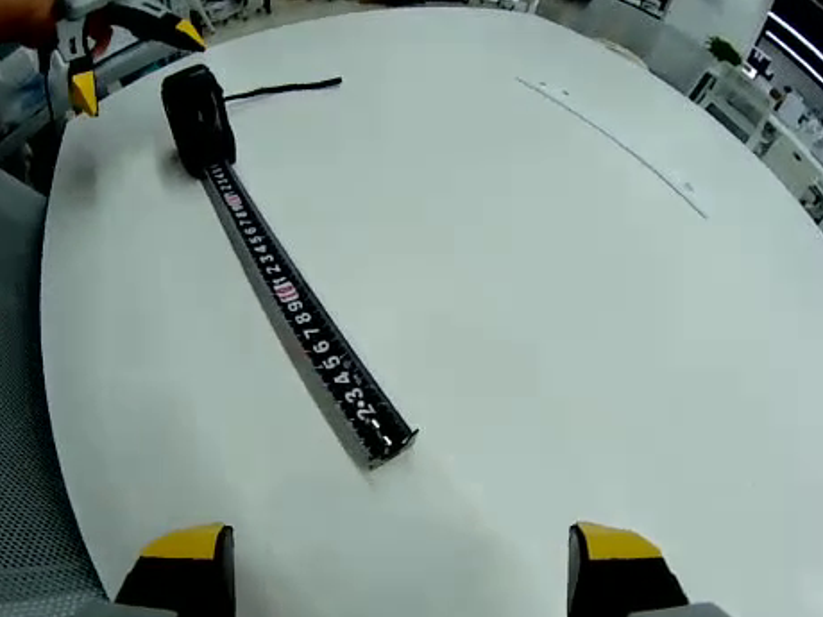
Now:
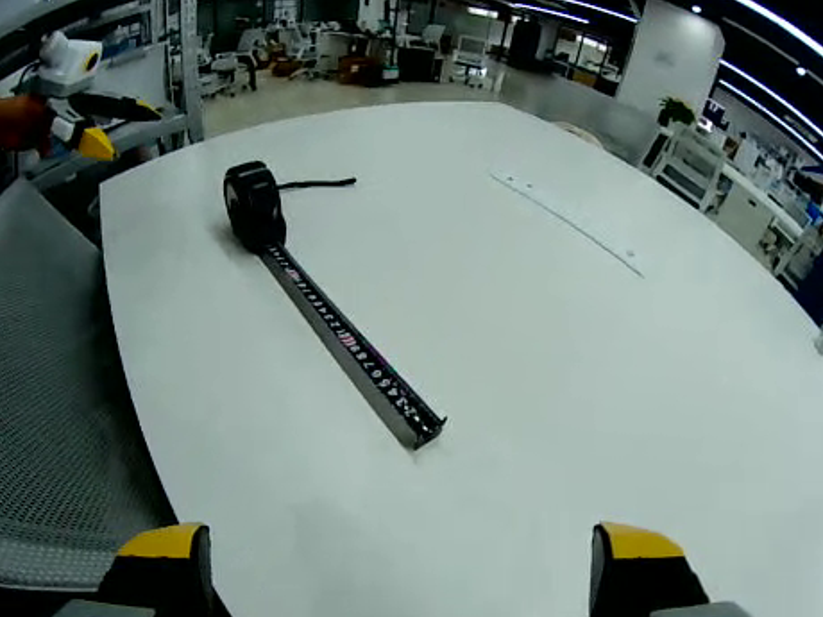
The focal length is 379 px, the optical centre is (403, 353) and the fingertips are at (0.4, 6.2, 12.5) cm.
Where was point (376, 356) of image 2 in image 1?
[324, 320]
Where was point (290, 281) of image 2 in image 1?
[227, 210]
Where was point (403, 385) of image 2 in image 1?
[358, 368]
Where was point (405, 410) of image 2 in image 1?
[358, 409]
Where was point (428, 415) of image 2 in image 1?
[393, 421]
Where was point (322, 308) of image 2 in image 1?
[261, 246]
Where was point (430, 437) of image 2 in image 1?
[394, 452]
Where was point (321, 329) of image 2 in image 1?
[253, 277]
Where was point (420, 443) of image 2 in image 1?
[381, 459]
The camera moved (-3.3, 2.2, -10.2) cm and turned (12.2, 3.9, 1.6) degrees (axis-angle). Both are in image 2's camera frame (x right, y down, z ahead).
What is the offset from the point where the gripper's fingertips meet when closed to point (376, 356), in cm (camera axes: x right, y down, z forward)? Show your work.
In image 1: (324, 320)
Lens distortion: small
With the camera's turn undone = (324, 320) rotated by (-12.2, -3.9, -1.6) degrees = (296, 404)
Disparity in x = 296 - 376 = -80 px
Pixels from centre = 296 - 403 = -107 px
Depth = (focal length * move right - pixels from centre * move ahead) / disparity = (379 * (-3.3) - (-107) * (-10.2)) / (-80) = (-1250.7 - 1091.4) / (-80) = -2342.1 / (-80) = 29.3 cm
Right of the camera = (x - centre x) * depth / focal length = (376 - 403) * 29.3 / 379 = -2.1 cm
Down from the camera = (y - centre y) * depth / focal length = (356 - 353) * 29.3 / 379 = 0.2 cm
Offset = (right, down, depth) - fingertips = (-2.1, 0.2, 29.3) - (0.4, 6.2, 12.5) = (-2.5, -6.0, 16.8) cm
Would the fingertips close on that exact spot? no
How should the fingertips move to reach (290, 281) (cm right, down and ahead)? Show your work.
In image 1: (227, 210)
Lens distortion: too large to triangulate
Depth by eye ~ 33.5 cm
Right of the camera ~ -10.4 cm
Down from the camera ~ -6.6 cm
Offset = (right, down, depth) - fingertips = (-10.4, -6.6, 33.5) - (0.4, 6.2, 12.5) = (-10.8, -12.8, 21.0) cm
Would the fingertips close on that exact spot? no
